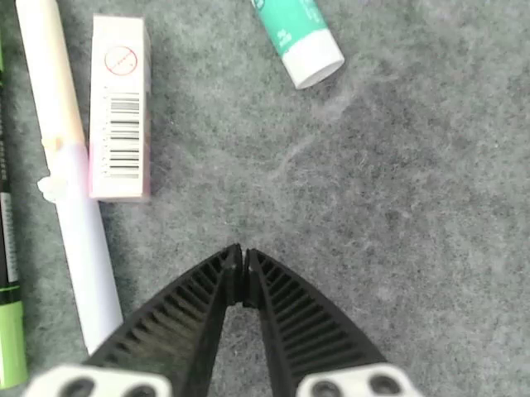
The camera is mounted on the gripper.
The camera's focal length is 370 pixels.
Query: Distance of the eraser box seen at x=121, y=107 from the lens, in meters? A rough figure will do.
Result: 0.14 meters
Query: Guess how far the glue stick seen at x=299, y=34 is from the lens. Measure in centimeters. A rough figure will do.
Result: 15 centimeters
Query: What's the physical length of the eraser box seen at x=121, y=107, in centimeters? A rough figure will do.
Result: 7 centimeters
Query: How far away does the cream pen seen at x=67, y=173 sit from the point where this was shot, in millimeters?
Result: 133 millimeters
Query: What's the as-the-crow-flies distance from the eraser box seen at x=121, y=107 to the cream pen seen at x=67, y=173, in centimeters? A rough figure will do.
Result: 3 centimeters
